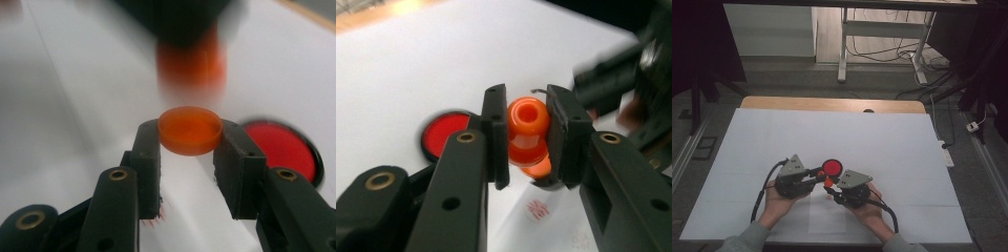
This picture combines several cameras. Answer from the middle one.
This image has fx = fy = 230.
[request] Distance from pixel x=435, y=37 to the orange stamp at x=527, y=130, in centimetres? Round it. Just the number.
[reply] 31
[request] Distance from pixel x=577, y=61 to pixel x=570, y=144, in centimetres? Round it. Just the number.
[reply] 30
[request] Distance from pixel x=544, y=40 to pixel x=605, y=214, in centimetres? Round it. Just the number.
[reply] 36
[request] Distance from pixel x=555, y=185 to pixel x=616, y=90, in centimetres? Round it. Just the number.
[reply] 7
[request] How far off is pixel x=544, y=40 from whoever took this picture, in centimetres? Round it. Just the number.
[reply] 39
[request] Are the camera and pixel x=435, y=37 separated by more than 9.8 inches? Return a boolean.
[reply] True
